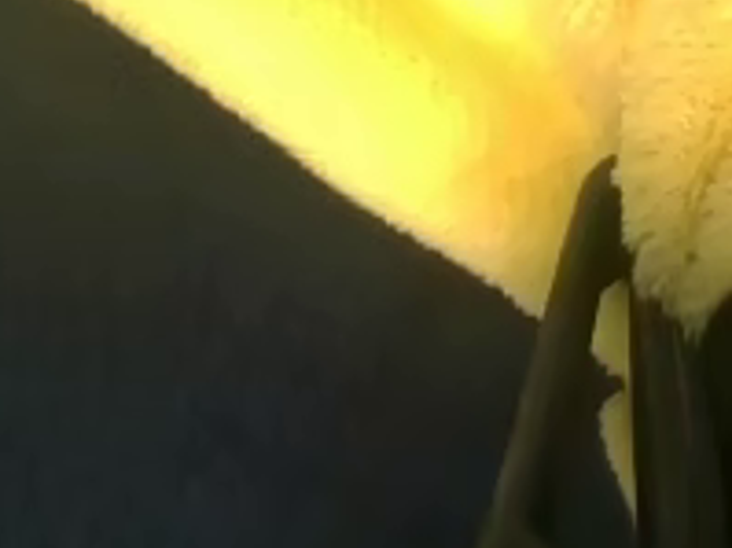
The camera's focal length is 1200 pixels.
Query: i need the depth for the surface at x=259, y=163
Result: 20 cm.
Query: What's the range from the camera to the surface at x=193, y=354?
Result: 21 cm.
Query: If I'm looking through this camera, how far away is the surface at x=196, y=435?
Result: 21 cm.
